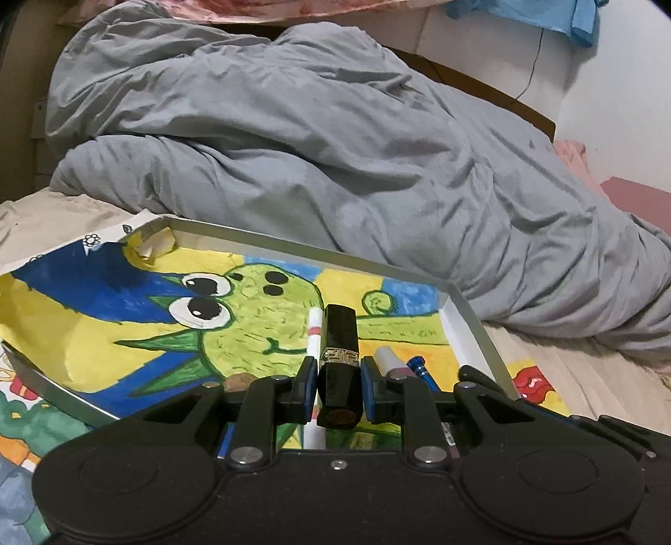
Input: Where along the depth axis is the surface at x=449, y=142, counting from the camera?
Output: 41.6 cm
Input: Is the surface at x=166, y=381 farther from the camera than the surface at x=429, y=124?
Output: no
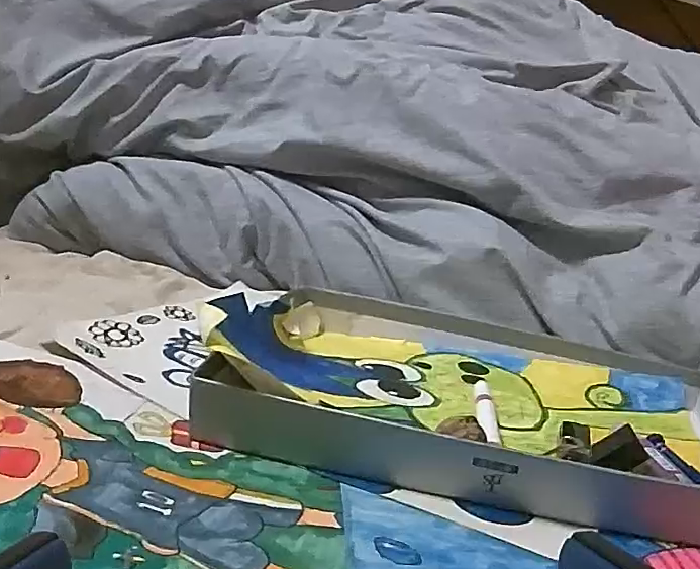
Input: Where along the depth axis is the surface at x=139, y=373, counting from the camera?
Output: 47.4 cm
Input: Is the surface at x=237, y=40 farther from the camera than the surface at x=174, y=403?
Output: yes
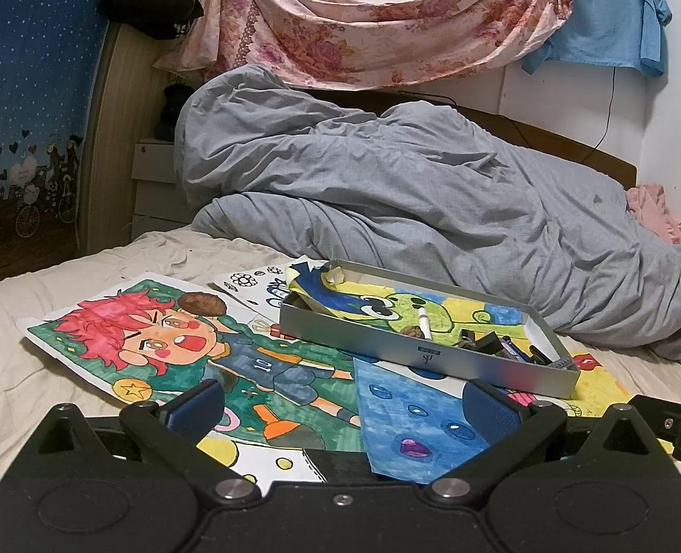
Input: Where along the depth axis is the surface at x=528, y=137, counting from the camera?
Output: 125.0 cm
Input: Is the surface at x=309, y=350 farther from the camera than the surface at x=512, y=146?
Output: no
